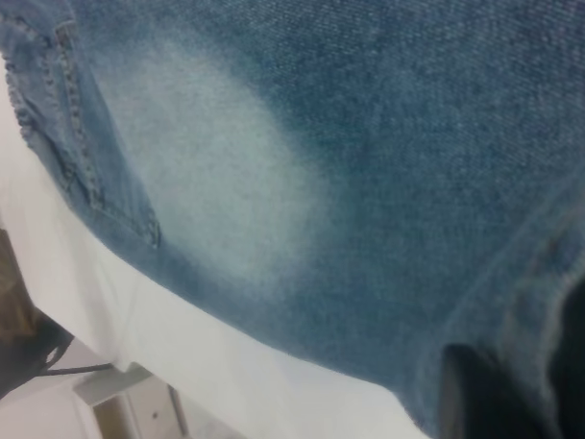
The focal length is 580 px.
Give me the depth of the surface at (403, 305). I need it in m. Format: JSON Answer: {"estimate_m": 0.18}
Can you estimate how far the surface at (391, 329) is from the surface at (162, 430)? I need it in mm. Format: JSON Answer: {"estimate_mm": 3339}
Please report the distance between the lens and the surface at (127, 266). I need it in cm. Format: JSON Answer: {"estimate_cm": 41}
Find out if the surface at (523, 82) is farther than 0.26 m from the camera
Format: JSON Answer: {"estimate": false}
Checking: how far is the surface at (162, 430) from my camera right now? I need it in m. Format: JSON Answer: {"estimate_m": 3.24}
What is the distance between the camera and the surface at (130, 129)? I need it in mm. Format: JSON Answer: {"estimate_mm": 247}
